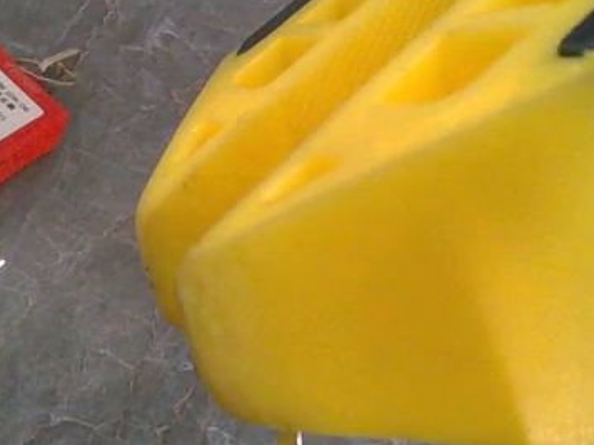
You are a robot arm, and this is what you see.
Identify the one closer to the camera: the spot at pixel x=140, y=19 or the spot at pixel x=89, y=319.
Answer: the spot at pixel x=89, y=319
Estimate the camera's range to the spot at pixel x=257, y=240. In cm, please. A rough figure will do.
Answer: ~5 cm
Say the depth of the spot at pixel x=396, y=342. In cm, please. A rough figure will do.
Answer: ~5 cm
what depth is the spot at pixel x=27, y=309 at
In cm, please. A rough figure will do.
Answer: ~21 cm
